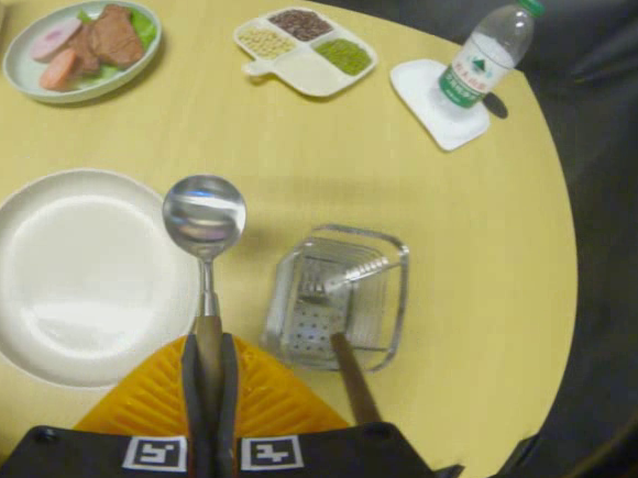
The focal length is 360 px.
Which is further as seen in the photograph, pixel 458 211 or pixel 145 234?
pixel 458 211

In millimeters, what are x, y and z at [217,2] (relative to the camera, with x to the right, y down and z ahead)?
(-131, -424, 433)

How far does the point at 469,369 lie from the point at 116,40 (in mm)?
605

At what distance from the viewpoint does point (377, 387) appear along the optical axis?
319 mm

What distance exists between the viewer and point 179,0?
41.8cm

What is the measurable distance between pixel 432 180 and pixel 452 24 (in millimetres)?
439

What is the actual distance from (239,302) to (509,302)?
32.0 centimetres

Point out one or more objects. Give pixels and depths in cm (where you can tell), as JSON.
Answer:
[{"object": "white plate", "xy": [75, 273], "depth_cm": 26.5}, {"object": "wire cutlery holder", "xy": [340, 297]}, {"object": "spoon", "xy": [205, 215]}, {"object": "water bottle", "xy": [486, 58]}]

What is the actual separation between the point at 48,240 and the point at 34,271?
0.038 metres

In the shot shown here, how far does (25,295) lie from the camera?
24.2cm

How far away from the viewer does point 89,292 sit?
0.265 m

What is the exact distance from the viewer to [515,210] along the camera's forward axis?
436mm

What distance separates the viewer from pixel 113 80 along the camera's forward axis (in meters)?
0.307

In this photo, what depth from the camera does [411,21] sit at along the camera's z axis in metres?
0.563

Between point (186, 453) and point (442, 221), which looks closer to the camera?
point (186, 453)

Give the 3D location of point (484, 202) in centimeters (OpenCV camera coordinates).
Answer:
(21.4, -4.4, 42.3)

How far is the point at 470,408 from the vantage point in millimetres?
339

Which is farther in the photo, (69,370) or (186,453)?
(69,370)
